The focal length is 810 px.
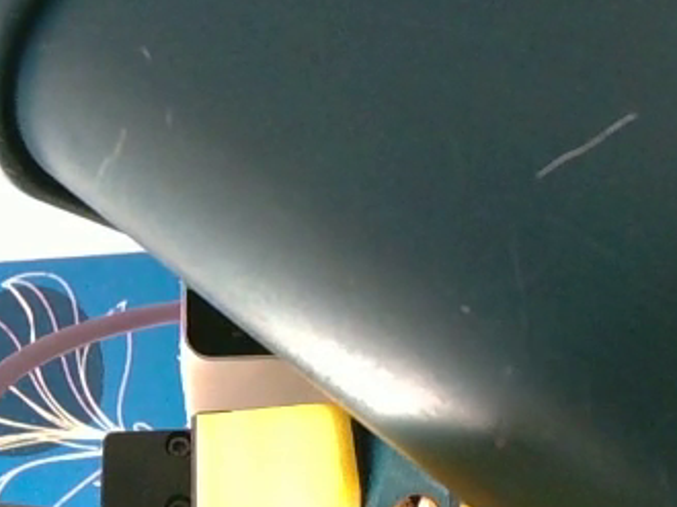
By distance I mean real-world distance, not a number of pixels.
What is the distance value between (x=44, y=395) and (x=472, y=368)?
80.7 cm

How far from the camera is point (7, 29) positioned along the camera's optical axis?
2.35 inches

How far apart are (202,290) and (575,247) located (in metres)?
0.029

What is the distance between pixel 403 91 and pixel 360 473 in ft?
0.255

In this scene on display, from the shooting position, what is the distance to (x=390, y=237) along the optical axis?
0.052 meters

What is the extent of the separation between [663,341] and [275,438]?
85 mm

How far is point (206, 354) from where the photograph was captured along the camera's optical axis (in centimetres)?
20.5

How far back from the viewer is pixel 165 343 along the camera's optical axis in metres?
0.795

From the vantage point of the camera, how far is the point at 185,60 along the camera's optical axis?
56mm

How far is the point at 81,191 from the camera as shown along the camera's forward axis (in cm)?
6.3

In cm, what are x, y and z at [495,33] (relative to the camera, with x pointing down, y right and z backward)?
(-1.4, 1.0, -5.1)

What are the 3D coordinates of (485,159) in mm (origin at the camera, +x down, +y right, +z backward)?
(-6, 9, -51)

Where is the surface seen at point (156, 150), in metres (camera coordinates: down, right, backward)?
(-0.007, -0.012, -0.057)

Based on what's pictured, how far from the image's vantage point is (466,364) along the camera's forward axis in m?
0.051

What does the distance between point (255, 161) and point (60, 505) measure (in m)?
0.796

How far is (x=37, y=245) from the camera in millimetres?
828

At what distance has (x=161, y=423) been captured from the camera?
78.0cm

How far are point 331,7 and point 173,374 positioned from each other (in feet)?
2.498
